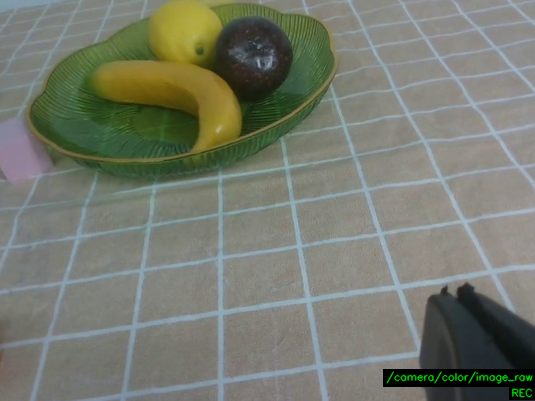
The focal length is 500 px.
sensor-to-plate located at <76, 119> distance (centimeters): 43.9
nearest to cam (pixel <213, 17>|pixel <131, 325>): pixel <131, 325>
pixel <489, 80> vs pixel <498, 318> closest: pixel <498, 318>
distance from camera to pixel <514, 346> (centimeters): 8.7
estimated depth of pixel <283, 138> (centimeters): 39.1
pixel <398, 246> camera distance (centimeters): 29.2
